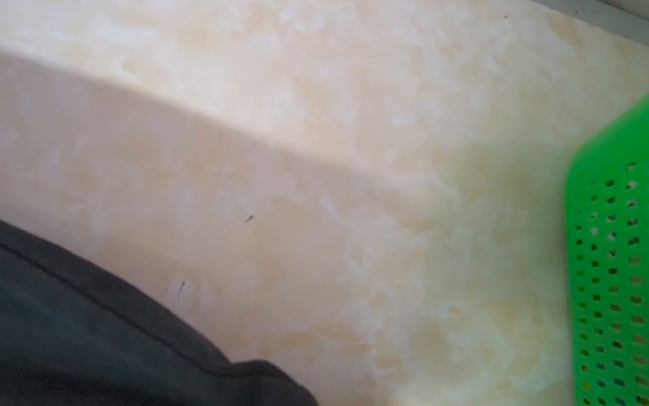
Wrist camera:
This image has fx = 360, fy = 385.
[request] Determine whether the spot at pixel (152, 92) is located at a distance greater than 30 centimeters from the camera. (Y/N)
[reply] N
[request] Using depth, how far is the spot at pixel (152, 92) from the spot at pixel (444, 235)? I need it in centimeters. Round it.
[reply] 17 centimeters
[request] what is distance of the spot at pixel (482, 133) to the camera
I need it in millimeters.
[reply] 211 millimeters
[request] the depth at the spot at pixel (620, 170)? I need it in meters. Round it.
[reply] 0.16 meters
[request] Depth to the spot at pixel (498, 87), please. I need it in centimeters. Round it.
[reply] 22 centimeters
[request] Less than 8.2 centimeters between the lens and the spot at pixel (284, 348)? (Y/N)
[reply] N
